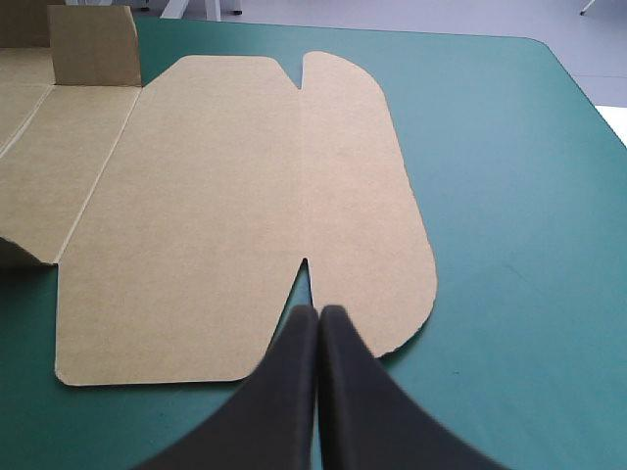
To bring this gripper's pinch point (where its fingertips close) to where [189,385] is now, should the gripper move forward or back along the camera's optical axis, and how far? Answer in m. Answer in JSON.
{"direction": "forward", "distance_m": 0.168}

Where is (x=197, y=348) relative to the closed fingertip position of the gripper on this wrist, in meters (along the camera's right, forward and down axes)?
(-0.074, 0.185, 0.054)

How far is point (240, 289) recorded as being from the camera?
0.34m

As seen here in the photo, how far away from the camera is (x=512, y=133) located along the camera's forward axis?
1.711ft

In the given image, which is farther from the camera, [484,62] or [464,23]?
[464,23]

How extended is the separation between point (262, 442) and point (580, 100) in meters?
0.63

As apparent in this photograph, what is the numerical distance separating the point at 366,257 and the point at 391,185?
0.10 m

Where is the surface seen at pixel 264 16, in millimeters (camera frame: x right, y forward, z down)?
(-237, 2380, -960)

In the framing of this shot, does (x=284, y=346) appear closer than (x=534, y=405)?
Yes

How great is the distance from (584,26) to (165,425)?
2.73 m

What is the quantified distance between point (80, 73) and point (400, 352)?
448 millimetres

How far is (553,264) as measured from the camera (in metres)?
0.38

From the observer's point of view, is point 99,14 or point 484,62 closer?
point 99,14

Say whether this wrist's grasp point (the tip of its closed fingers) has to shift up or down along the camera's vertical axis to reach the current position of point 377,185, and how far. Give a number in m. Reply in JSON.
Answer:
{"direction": "up", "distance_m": 0.057}

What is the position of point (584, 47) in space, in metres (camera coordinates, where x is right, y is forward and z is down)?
(1.228, 2.207, -0.745)

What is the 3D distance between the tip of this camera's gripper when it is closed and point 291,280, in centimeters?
23.2

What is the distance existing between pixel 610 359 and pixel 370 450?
0.33 metres

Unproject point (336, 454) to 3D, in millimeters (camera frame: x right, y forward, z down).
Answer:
(3, 68, 34)

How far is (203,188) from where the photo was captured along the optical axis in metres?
0.42

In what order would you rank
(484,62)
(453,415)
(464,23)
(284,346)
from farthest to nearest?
(464,23) → (484,62) → (453,415) → (284,346)

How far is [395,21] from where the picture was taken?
7.740 ft

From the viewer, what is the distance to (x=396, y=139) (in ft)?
1.65

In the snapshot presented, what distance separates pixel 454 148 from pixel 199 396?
34.4 cm

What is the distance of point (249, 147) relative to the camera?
1.563 feet

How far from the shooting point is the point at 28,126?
477mm

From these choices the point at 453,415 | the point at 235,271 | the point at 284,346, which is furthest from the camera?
the point at 235,271

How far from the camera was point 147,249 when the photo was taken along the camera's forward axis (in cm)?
36.7
